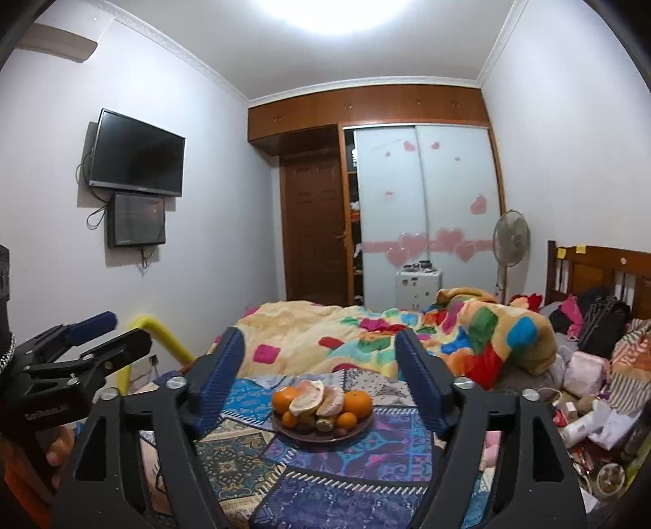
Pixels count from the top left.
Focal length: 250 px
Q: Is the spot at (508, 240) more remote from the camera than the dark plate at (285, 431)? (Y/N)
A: Y
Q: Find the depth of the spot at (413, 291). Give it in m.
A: 1.83 m
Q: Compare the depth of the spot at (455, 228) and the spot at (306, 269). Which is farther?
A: the spot at (306, 269)
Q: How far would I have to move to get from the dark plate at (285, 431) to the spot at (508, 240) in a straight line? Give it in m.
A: 1.85 m
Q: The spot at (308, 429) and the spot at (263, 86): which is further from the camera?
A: the spot at (263, 86)
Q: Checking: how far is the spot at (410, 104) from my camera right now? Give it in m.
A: 1.94 m
